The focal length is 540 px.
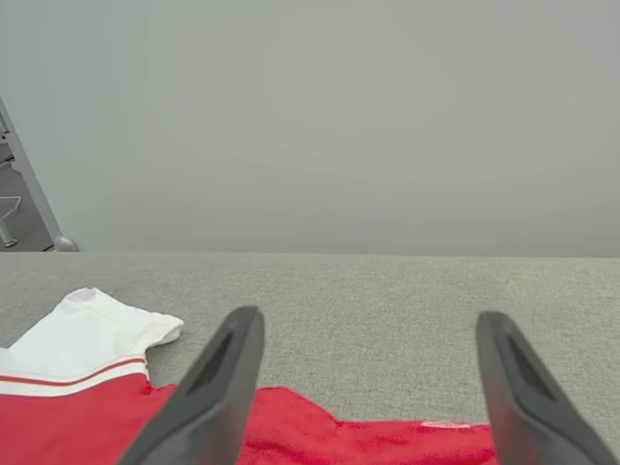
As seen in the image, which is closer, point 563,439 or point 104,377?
point 563,439

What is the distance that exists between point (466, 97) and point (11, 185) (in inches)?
68.85

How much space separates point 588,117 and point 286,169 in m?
0.338

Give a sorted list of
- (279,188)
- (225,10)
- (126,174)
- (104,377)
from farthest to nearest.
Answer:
(126,174), (279,188), (225,10), (104,377)

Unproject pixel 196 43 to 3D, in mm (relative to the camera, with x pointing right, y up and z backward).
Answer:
(-125, 210, -623)

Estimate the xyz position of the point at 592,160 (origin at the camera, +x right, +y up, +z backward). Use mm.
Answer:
(285, 73, -527)

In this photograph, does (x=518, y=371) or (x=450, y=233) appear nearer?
(x=518, y=371)

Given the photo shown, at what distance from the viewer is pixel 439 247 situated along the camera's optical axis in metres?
0.636

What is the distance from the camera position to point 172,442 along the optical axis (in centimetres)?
7.5

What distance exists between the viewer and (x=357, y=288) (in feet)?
1.315

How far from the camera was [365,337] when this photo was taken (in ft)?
1.126

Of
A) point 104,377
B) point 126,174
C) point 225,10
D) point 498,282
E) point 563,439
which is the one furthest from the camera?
point 126,174

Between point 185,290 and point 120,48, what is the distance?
36.8 cm

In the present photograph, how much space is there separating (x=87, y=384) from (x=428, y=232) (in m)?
0.421

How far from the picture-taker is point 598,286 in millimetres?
364

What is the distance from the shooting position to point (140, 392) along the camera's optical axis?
312 millimetres

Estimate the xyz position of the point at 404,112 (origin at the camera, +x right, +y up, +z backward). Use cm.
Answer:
(10.1, 12.7, -57.5)

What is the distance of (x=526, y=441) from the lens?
75 millimetres

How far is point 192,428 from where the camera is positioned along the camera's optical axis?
0.077m

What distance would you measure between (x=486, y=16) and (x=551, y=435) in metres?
0.505

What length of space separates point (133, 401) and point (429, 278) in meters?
0.223

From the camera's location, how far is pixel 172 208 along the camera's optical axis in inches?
29.87

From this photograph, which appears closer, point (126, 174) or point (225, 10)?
point (225, 10)
